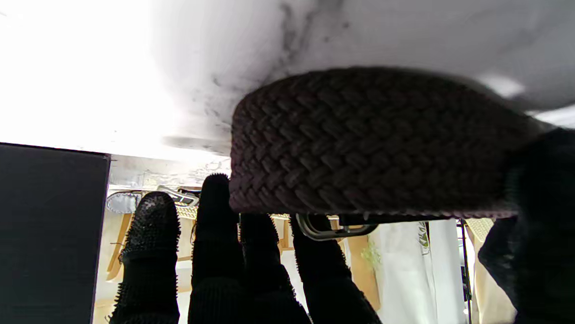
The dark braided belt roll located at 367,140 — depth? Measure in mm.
60 millimetres.
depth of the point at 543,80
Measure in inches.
It's 2.8 inches away.
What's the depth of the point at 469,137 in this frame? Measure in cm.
The depth is 6.4 centimetres.
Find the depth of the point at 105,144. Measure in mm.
The depth is 127 millimetres.
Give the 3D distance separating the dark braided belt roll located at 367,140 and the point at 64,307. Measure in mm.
That's roughly 150 millimetres.
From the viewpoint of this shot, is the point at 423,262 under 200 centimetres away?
yes
